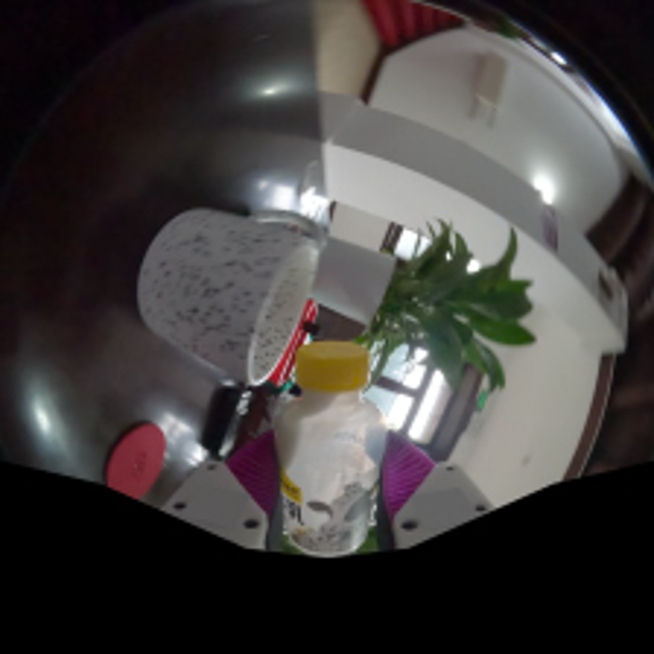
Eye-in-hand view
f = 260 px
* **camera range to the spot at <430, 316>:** 46.4 cm.
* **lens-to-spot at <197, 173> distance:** 11.4 cm.
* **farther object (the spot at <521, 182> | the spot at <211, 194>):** The spot at <521, 182>.
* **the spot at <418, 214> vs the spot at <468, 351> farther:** The spot at <418, 214>.
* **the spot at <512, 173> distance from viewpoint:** 88.7 cm.
